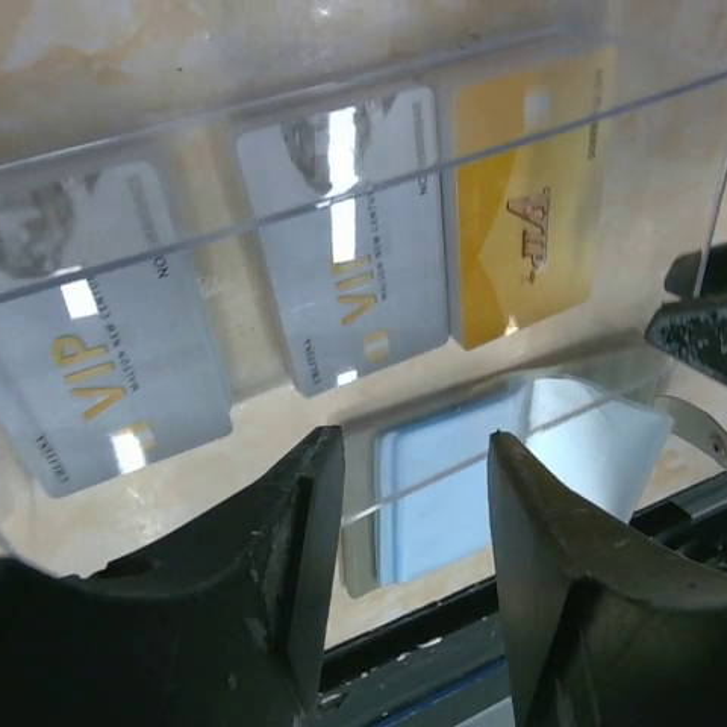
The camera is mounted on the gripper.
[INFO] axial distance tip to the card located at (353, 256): 63 mm
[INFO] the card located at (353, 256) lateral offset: left: 16 mm
